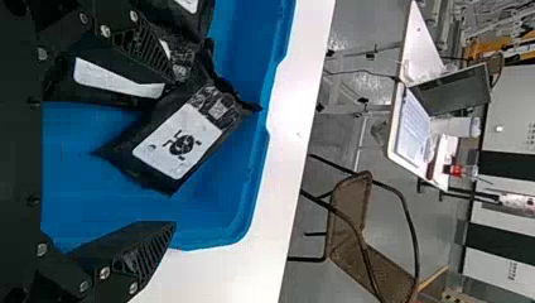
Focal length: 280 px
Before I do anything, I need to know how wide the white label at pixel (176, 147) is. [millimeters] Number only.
64
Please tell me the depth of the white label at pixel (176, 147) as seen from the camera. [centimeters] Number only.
25.0
